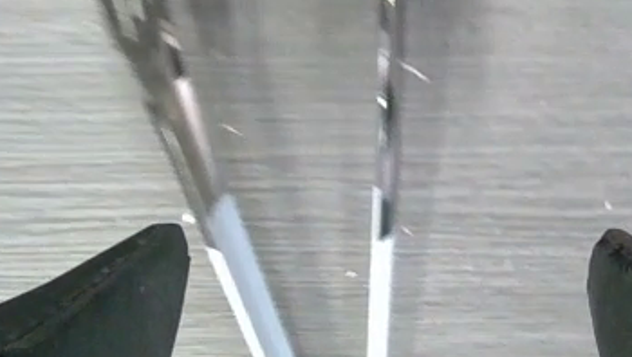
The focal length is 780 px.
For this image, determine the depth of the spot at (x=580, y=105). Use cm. 19.4 centimetres.
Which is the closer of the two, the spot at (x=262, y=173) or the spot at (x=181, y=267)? The spot at (x=181, y=267).
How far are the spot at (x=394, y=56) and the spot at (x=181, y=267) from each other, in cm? 7.2 centimetres.
